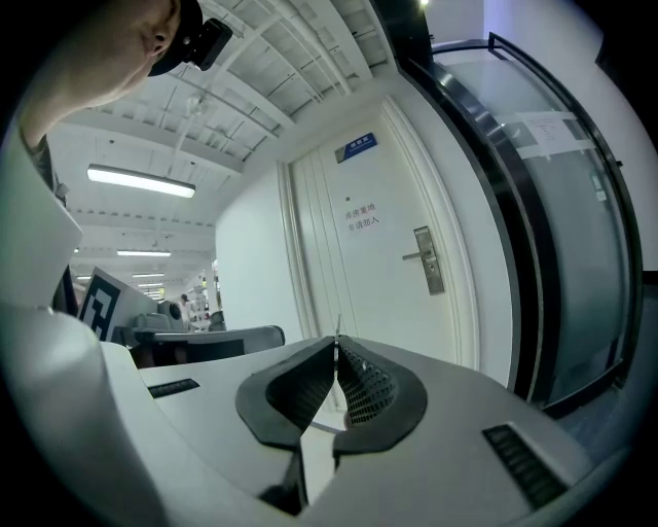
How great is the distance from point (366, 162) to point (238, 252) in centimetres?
139.1

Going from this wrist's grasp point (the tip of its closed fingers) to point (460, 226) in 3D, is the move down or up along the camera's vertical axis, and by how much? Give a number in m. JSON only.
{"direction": "up", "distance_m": 0.208}

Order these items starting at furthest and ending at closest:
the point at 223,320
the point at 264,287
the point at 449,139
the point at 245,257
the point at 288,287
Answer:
the point at 223,320 → the point at 245,257 → the point at 264,287 → the point at 288,287 → the point at 449,139

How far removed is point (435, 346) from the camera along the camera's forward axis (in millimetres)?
629

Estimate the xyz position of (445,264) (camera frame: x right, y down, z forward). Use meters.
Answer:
(0.524, 0.011, 0.620)

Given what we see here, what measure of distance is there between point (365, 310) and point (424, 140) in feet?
3.290

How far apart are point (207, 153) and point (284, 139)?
2.875ft

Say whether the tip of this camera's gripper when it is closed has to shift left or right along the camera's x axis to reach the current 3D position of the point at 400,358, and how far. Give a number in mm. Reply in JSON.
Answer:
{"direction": "right", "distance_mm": 43}

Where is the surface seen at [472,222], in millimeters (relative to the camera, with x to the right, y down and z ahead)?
(636, -176, 548)

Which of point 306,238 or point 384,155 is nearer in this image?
point 384,155

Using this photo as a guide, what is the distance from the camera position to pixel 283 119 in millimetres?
1124

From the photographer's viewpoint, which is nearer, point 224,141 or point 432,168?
point 432,168

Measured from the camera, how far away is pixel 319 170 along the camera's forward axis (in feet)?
3.345

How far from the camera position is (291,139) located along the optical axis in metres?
1.156

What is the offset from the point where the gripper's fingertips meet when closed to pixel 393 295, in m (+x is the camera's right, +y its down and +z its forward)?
(0.323, 0.122, 0.649)

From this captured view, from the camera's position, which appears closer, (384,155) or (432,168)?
(432,168)

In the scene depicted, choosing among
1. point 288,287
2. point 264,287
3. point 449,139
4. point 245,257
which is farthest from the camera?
point 245,257

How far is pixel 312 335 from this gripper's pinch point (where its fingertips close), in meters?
0.948

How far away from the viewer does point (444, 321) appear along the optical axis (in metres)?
0.620

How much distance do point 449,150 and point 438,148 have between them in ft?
0.200

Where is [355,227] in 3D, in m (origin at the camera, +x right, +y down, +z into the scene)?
(0.136, -0.194, 0.874)

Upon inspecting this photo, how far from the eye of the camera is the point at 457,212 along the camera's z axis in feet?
1.910

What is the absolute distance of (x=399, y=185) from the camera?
0.754 m

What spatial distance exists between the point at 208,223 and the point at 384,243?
10.619 feet

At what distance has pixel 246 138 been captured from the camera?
129.8cm

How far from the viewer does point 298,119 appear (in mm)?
1146

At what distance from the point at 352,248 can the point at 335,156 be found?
25.99 inches
